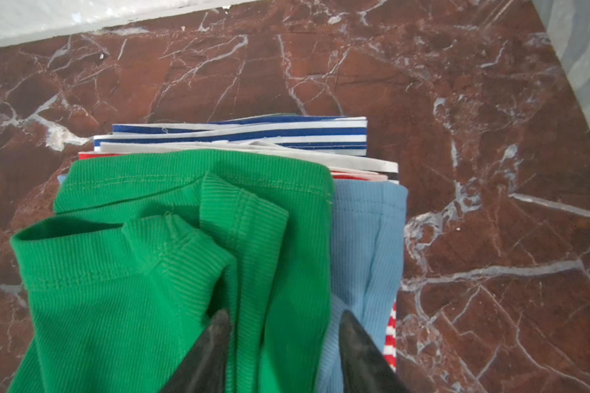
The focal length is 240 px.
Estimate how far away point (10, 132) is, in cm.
21.6
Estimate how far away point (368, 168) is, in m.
0.165
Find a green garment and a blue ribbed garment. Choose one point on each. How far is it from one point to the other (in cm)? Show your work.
Green garment: pixel (161, 241), depth ≈ 11.0 cm
Blue ribbed garment: pixel (369, 207), depth ≈ 13.4 cm
Difference in the image plane ≈ 10.4 cm
Depth difference = 13.4 - 11.0 = 2.4 cm
Straight-line distance = sqrt(difference in the image plane^2 + depth difference^2) = sqrt(10.4^2 + 2.4^2) = 10.7 cm
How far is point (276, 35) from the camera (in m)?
0.223
